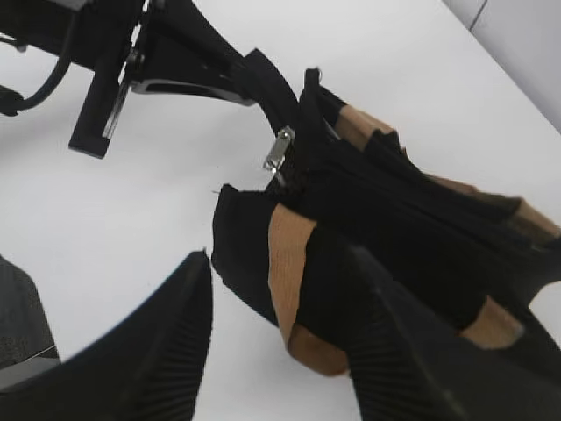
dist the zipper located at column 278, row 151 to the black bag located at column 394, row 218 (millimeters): 81
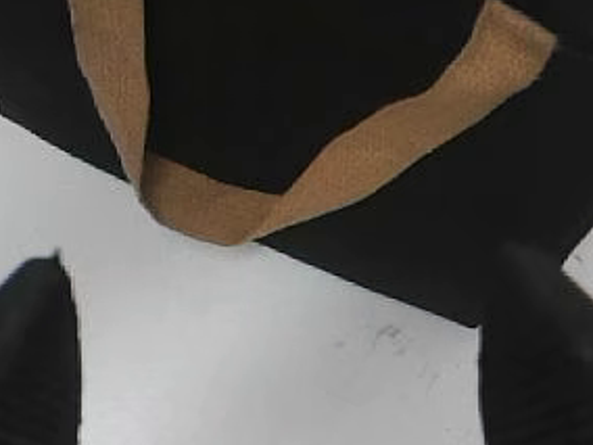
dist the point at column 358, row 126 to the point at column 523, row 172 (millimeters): 54
